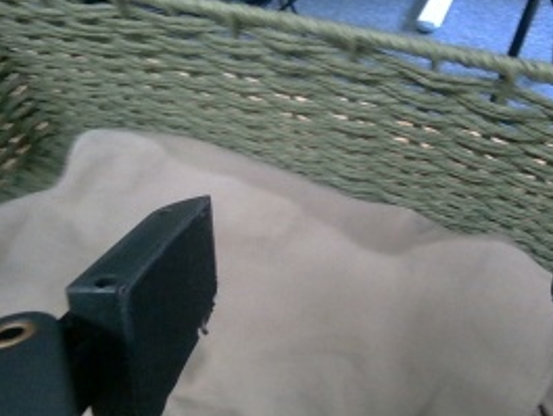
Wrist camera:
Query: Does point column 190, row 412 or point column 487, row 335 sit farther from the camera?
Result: point column 190, row 412
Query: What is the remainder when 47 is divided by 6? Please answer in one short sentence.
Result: The remainder is 5.
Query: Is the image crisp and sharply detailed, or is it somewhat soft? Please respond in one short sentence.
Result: The image is somewhat soft and lacks crisp detail.
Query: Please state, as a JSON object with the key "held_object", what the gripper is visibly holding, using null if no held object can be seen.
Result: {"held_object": null}
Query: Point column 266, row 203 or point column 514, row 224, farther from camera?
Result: point column 266, row 203
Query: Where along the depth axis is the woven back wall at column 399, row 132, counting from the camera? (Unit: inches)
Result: 7.1
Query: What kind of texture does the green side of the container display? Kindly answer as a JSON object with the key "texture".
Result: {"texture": "woven"}
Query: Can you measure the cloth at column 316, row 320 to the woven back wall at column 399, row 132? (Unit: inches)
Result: 3.4
